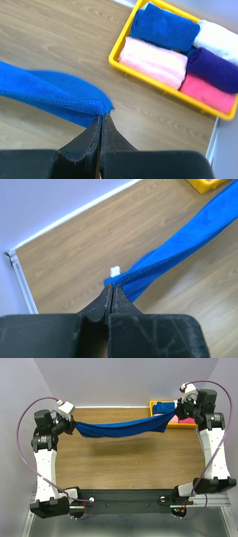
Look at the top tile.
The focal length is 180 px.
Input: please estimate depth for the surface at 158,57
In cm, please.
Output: 48.0 centimetres
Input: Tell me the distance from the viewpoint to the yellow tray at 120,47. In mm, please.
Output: 504 millimetres
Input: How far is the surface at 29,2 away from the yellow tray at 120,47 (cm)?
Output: 32.8 centimetres
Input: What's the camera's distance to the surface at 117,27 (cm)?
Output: 57.5 centimetres
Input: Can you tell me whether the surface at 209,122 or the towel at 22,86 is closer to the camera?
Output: The towel at 22,86
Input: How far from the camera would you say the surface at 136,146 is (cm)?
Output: 49.7 centimetres
